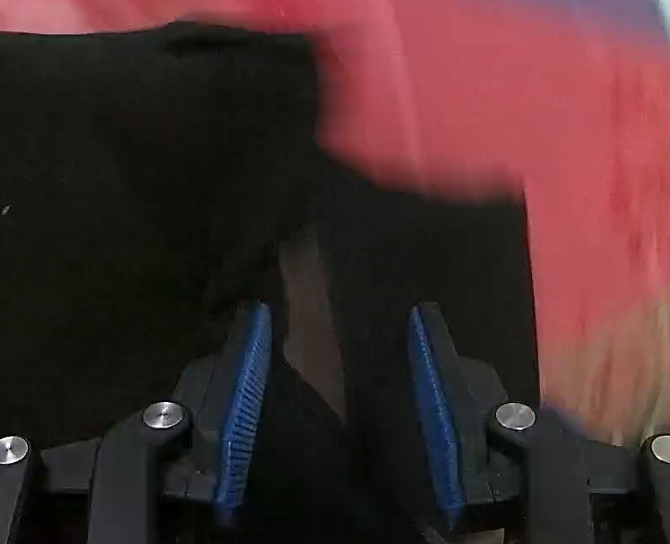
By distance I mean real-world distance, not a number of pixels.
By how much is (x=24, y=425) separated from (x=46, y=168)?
90 mm

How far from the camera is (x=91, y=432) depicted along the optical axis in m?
0.16

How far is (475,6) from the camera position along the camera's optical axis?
0.30 metres

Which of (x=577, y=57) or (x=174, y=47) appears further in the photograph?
(x=577, y=57)

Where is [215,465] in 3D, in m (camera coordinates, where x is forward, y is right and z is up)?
(0.078, -0.019, -0.031)

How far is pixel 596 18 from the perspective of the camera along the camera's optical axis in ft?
1.23

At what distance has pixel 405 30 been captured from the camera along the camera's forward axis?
264 mm

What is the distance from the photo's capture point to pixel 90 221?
0.17 meters

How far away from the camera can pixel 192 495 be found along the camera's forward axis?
7.2cm

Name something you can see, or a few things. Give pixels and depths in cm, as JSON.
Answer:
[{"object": "pants", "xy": [74, 233], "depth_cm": 16.3}, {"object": "bedspread", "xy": [556, 149], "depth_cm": 30.5}]

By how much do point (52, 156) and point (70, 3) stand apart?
7.9cm

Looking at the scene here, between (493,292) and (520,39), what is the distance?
0.624 ft

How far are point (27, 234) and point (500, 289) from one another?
207 millimetres

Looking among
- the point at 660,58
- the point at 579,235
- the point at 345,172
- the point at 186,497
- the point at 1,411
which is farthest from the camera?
the point at 660,58

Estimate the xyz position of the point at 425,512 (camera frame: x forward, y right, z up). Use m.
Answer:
(0.206, 0.038, -0.105)

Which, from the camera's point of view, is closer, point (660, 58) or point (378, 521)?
point (378, 521)

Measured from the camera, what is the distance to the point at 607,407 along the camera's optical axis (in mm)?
290

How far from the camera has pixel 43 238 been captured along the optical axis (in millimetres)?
158
